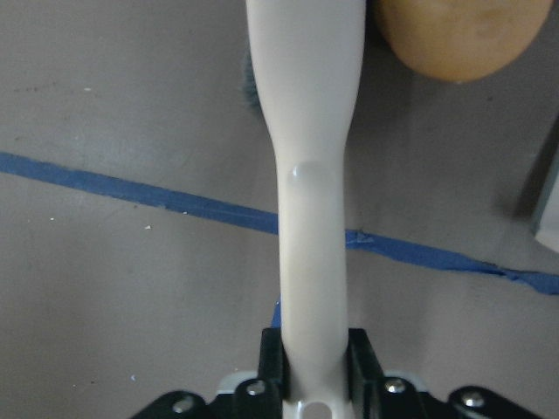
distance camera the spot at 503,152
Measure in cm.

Around 18.2 centimeters

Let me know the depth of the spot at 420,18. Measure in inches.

Around 5.3 inches

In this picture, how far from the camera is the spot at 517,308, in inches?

Around 7.8 inches

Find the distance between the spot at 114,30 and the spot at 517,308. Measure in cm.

Around 22.9 centimeters

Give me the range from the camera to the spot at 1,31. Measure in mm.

Around 187 millimeters

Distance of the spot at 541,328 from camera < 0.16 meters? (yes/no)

No

